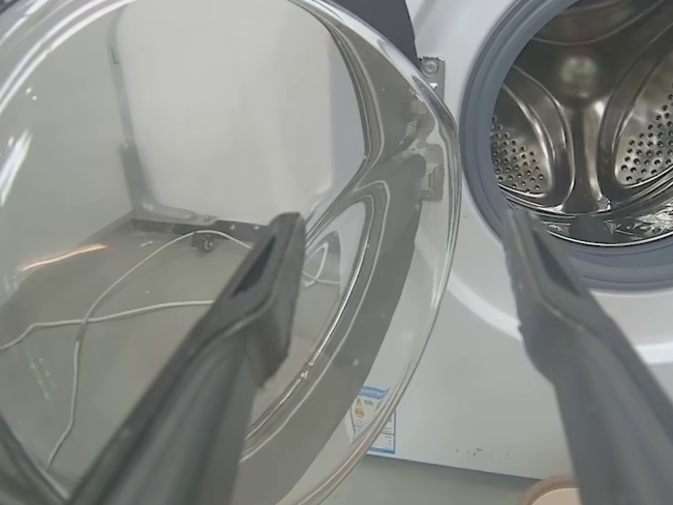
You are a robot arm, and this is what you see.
Find the distance between the spot at pixel 497,25 and the camera. Answer in centimetres. No need to be exact. Just the number.
=> 43
Please compute the straight-line distance between the spot at pixel 417,23 and the spot at pixel 418,453. Answer in centimetres. No need to be exact. Just the number.
=> 54
Estimate the distance from the camera to the spot at pixel 537,58. Answer in centimetres. No need to be exact. Just the number.
=> 75
Is the spot at pixel 460,347 more in the foreground than the spot at pixel 418,453?
=> Yes.
Kindly provide the distance between the spot at pixel 520,1 and the spot at pixel 537,58. Answer in centimetres. No need to be exact. Just the number.
=> 38
Does the spot at pixel 465,0 lie beyond 100 centimetres of the camera?
=> No.
Estimate depth: the spot at pixel 417,23. Answer in centimetres. No need to be exact. Just the number.
=> 44
What's the camera's distance to the spot at pixel 520,1 in centimetres? No need to be exact. Just the number.
=> 42
